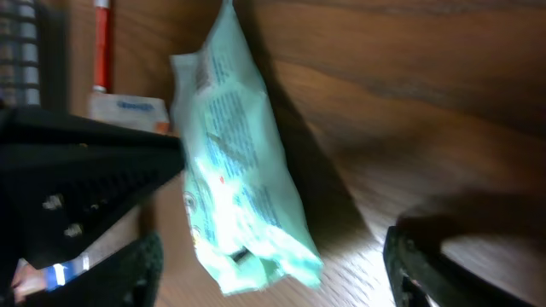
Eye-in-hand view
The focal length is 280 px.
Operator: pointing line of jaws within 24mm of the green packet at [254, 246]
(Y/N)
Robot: Y
